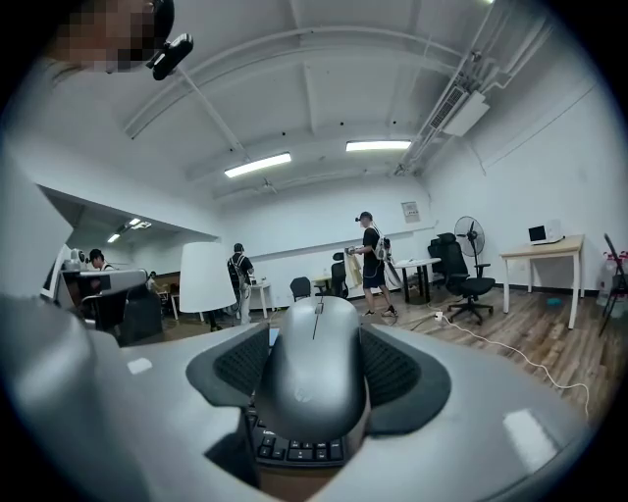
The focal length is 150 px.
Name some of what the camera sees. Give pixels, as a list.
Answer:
- mouse [316, 368]

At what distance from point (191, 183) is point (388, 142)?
4.200 metres

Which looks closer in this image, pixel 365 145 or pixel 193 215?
pixel 365 145

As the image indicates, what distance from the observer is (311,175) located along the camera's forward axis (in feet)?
11.003

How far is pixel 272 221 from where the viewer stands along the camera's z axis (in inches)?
152.18

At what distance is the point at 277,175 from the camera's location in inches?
133.95

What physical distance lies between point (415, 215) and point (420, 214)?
17.9cm

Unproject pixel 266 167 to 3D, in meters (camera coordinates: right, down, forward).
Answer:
(-1.099, -1.968, 3.113)

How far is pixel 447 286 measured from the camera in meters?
1.586

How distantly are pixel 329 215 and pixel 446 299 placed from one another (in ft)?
10.648

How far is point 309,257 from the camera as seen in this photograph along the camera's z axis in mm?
3836

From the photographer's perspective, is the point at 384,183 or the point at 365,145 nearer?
the point at 365,145

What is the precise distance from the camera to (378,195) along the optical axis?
3.710 metres

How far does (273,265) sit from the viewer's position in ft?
12.733

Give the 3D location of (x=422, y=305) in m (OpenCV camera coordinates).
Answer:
(2.039, 1.017, 2.320)

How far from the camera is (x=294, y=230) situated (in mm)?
3826

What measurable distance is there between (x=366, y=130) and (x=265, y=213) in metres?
3.110

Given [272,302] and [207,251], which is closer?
[207,251]
